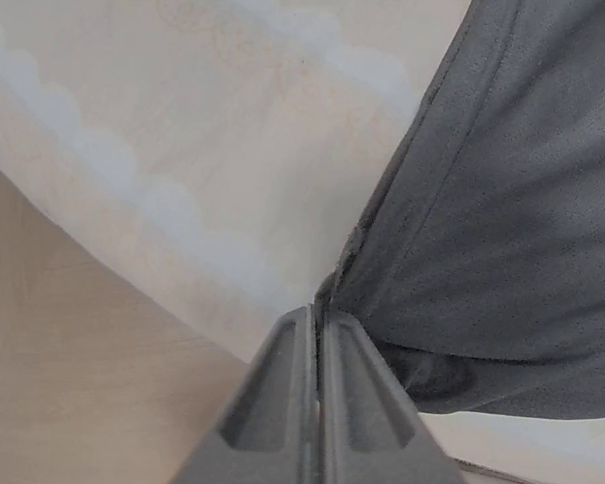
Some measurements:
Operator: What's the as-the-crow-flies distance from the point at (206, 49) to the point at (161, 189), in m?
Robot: 0.05 meters
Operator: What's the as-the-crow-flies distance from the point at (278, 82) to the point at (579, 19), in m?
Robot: 0.13 meters
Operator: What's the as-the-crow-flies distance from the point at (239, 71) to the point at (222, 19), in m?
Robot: 0.02 meters
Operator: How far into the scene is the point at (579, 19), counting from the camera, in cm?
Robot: 10 centimeters
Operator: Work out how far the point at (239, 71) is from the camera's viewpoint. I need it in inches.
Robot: 4 inches
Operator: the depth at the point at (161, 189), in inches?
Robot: 4 inches
